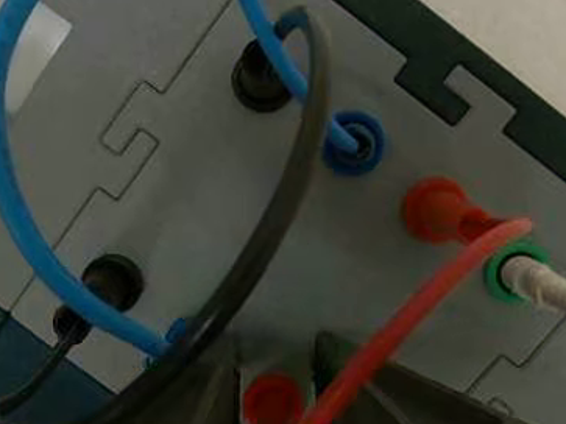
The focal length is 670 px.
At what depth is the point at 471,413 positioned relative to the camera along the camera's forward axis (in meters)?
0.079

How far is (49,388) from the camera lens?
14.9 cm

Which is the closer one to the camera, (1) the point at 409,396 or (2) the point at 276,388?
(1) the point at 409,396

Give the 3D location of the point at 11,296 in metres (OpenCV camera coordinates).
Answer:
(-0.062, 0.019, 0.146)

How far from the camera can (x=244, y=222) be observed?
14.4 centimetres

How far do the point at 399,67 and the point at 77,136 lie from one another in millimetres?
70

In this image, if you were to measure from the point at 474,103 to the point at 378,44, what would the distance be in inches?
0.93

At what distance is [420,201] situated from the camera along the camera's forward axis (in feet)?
0.459

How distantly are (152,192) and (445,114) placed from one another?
6.4cm

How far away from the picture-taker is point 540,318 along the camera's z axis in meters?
0.146

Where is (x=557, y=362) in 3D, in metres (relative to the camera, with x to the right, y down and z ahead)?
(0.060, 0.033, 0.148)

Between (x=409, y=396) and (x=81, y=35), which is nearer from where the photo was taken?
(x=409, y=396)

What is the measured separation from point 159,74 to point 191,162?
0.020 meters

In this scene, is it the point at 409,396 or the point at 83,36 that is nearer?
the point at 409,396

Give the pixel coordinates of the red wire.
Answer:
(396, 321)

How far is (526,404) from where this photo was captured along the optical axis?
149 millimetres

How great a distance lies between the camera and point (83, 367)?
148 mm

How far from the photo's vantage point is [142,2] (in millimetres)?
139
